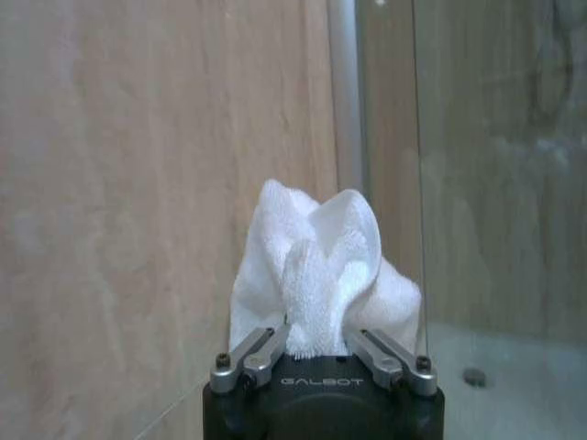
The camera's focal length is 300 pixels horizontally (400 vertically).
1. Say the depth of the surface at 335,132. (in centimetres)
It's roughly 47.5 cm from the lens.
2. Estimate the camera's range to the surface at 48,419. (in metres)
0.170 m from the camera.
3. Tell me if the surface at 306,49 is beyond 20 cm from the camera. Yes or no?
yes
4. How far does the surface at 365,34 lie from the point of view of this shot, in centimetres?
That's 47.0 cm.
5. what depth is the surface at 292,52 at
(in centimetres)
That's 37.1 cm.
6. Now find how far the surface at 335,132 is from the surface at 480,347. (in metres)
Estimated: 0.327 m.
